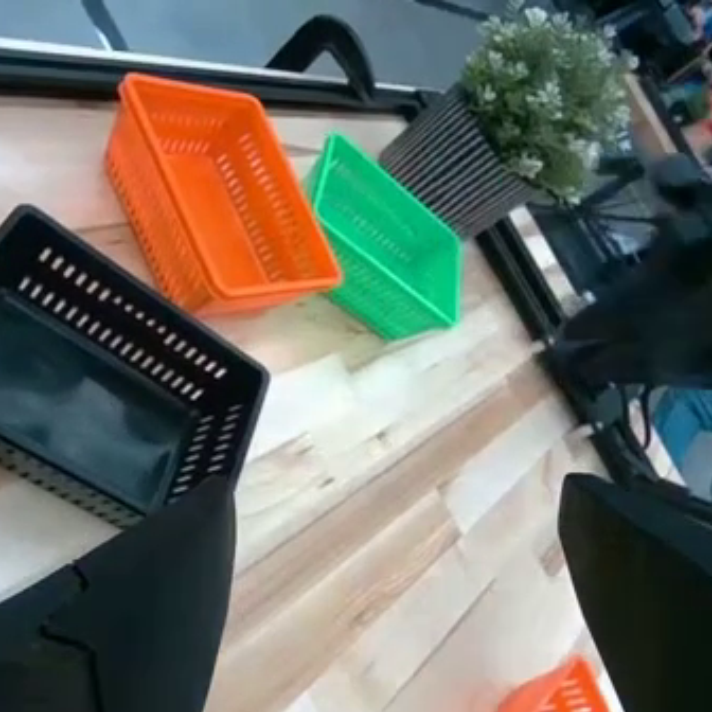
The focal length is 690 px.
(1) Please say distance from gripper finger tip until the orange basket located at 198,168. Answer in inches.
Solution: Roughly 17.7 in.
